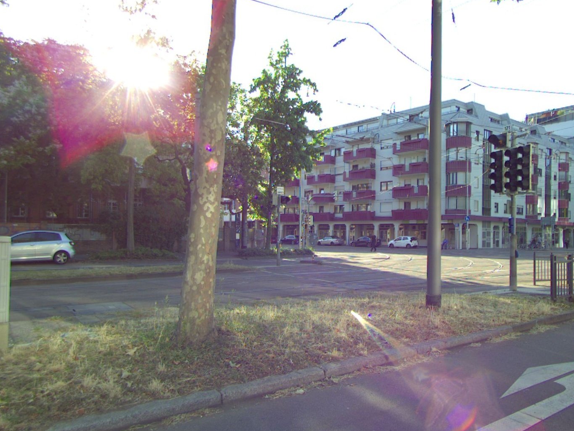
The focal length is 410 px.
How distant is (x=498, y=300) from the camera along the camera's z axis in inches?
309

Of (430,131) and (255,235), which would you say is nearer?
(430,131)

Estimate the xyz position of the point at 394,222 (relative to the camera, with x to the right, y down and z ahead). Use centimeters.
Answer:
(1434, 95, 5518)

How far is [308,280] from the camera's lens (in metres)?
12.7

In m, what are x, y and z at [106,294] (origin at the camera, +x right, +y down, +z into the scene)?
(-4.20, 1.76, 9.60)

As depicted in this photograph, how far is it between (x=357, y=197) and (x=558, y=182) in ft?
108

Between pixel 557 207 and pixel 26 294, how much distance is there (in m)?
74.0

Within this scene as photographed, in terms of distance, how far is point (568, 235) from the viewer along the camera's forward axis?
68.2m

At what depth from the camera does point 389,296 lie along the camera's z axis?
8.28 meters

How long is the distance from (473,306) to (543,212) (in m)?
66.6

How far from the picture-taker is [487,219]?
5326cm

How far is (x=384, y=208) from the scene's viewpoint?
56.4 meters

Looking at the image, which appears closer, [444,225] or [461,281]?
[461,281]

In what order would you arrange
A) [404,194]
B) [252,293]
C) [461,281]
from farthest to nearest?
[404,194], [461,281], [252,293]

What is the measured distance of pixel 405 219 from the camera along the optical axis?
177 feet

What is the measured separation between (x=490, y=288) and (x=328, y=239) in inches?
1961

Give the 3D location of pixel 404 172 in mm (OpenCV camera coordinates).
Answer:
(15342, -5359, 54395)

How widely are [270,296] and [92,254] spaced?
16.1 meters

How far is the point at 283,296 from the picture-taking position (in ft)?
28.2

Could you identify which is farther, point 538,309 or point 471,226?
point 471,226

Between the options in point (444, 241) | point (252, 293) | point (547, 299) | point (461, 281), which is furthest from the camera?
point (444, 241)

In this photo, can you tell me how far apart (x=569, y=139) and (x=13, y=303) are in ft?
278

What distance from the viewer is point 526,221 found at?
5962 centimetres
